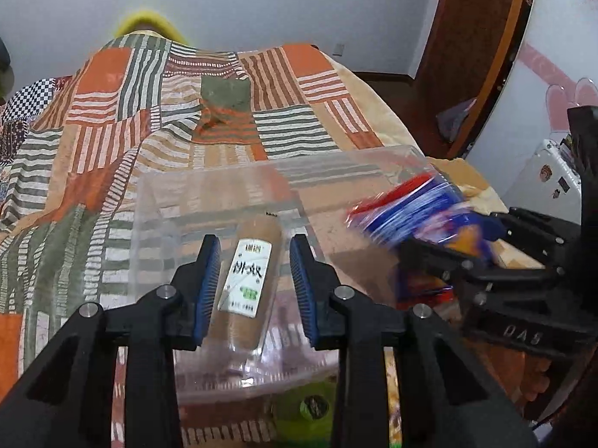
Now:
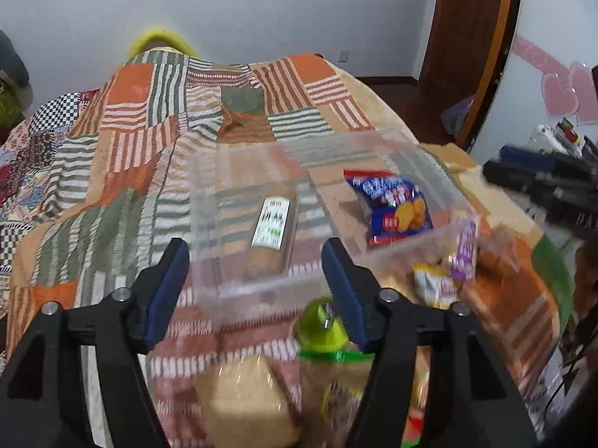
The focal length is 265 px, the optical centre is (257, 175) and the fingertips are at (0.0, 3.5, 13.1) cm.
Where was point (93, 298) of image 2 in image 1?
[36, 341]
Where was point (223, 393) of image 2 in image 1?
out of view
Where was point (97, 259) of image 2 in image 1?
[40, 296]
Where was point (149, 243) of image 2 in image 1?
[97, 279]
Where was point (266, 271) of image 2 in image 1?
[236, 344]
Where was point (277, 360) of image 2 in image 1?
[248, 441]
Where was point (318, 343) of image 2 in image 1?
[297, 432]
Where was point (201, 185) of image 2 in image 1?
[157, 208]
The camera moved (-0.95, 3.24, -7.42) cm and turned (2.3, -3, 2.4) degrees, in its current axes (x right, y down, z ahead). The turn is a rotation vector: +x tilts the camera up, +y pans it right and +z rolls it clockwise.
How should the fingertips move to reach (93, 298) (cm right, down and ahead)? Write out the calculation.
Same point in image 1: (36, 341)
Lens distortion: too large to triangulate
Depth: about 20.5 cm
Right of the camera: about -16.3 cm
Down from the camera: about 12.2 cm
Offset = (right, down, depth) - fingertips = (-16.3, 12.2, 20.5) - (0.0, 3.5, 13.1) = (-16.3, 8.7, 7.4) cm
Would closing now pinch that exact spot? no
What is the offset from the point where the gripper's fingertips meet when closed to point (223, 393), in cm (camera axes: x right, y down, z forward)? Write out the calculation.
Same point in image 1: out of view, so can't triangulate
Depth: about 13.1 cm
Right of the camera: about -2.3 cm
Down from the camera: about 14.6 cm
Offset = (right, down, depth) - fingertips = (-2.3, 14.6, 13.1) - (0.0, 3.5, 13.1) = (-2.3, 11.1, 0.0) cm
Would closing now pinch that exact spot? no
